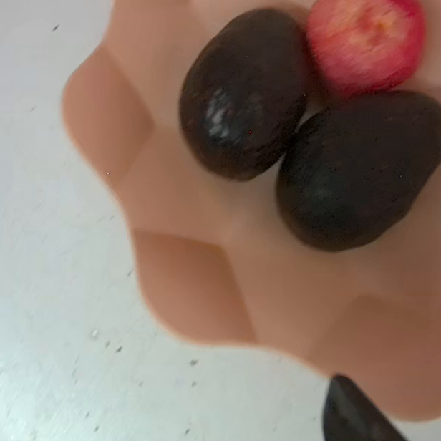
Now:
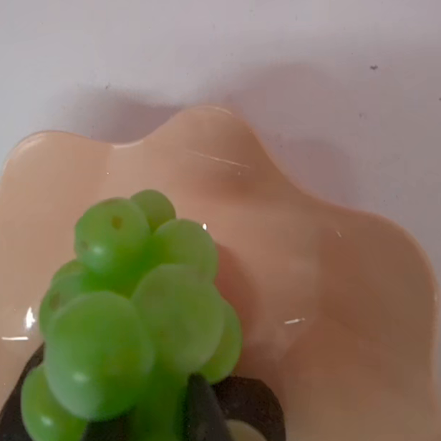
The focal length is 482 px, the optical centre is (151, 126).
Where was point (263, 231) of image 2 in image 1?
out of view
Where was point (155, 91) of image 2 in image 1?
out of view
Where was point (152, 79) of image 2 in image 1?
out of view
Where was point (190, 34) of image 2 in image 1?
out of view
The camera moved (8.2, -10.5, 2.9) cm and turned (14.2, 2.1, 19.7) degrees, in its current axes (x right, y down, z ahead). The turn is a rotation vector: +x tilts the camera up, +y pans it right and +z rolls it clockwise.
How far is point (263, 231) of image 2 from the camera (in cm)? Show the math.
Same point in image 1: out of view, so can't triangulate
Depth: about 23.7 cm
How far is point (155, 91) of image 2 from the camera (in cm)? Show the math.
Same point in image 1: out of view, so can't triangulate
Depth: about 32.2 cm
